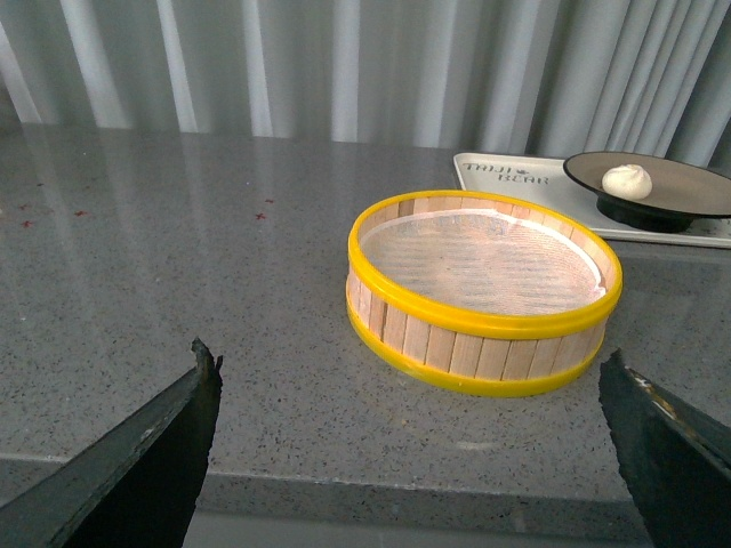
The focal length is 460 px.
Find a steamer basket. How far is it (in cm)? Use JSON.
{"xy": [463, 348], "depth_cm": 29.9}
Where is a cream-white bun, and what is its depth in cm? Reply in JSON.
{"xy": [625, 182], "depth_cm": 54.4}
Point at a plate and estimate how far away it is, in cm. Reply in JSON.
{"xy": [689, 193], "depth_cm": 57.8}
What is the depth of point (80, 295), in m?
0.396
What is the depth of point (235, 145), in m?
0.790
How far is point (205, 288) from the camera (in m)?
0.413
